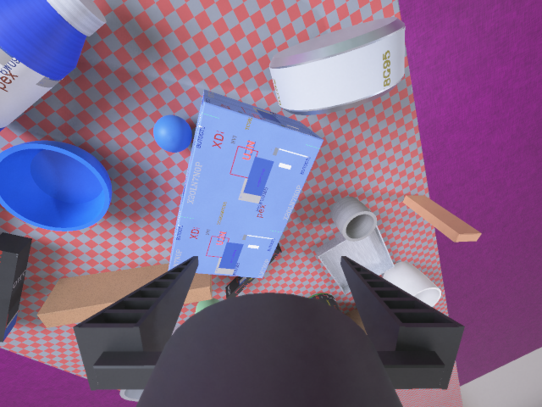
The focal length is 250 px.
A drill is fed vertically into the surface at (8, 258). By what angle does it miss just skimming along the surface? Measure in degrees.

Approximately 90°

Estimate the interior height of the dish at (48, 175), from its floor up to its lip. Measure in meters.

Approximately 0.026 metres

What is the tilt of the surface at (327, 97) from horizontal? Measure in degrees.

Approximately 31°

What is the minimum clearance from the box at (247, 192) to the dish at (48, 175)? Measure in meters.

Approximately 0.053 metres

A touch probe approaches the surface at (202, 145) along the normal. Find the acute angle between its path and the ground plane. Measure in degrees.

Approximately 90°

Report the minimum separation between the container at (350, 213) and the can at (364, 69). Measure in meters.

Approximately 0.124 metres

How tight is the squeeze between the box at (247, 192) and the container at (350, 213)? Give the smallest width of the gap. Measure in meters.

Approximately 0.076 metres

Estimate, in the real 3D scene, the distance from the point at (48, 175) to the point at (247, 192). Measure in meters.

Approximately 0.164 metres

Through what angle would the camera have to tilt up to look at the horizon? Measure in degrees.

Approximately 56°

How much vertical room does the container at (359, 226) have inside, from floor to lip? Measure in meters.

Approximately 0.030 metres

